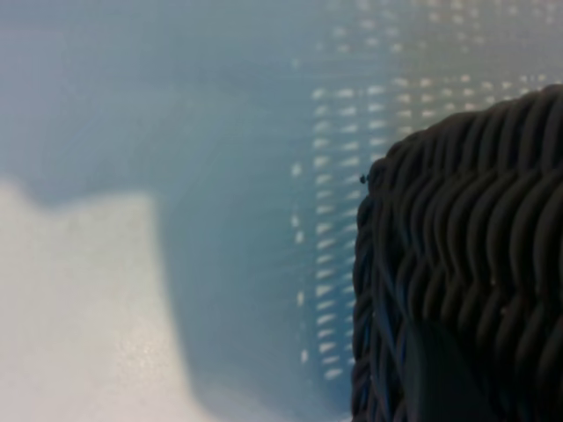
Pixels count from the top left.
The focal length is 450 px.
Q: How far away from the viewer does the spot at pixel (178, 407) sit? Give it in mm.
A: ~182 millimetres
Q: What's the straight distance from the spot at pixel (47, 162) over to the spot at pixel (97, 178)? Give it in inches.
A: ~0.6 inches
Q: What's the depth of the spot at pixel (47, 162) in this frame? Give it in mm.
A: ~139 millimetres
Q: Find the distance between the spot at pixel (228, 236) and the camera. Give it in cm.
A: ~17.4 centimetres
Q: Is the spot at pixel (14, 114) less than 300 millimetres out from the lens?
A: Yep
